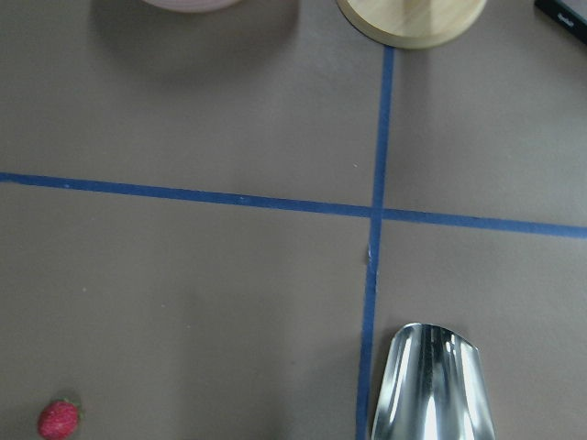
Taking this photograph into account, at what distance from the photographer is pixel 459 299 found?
369mm

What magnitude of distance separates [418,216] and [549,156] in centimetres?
13.1

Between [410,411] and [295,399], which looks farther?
[295,399]

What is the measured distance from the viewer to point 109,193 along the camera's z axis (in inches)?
15.33

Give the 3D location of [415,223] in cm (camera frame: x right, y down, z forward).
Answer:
(10.8, 0.4, 37.7)

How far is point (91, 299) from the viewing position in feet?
1.245

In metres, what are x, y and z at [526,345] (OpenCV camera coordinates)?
(0.199, 0.109, 0.364)

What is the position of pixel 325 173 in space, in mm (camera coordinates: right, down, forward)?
(28, -41, 385)

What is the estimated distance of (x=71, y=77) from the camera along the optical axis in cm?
40.2

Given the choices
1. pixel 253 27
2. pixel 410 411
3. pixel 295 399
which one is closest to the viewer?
pixel 410 411

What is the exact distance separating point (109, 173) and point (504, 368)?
391mm

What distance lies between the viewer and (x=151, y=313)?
1.236ft

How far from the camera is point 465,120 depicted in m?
0.386

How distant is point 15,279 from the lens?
38.4 cm

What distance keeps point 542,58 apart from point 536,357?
0.270 metres

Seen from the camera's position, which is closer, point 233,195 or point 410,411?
point 410,411

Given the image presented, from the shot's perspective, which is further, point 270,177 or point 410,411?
point 270,177

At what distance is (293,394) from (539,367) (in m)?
0.211

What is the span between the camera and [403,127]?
0.387 metres

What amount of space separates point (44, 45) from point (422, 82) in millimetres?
361

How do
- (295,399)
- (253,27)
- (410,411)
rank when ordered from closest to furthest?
(410,411), (295,399), (253,27)

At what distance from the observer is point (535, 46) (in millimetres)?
392

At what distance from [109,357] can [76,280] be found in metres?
0.076
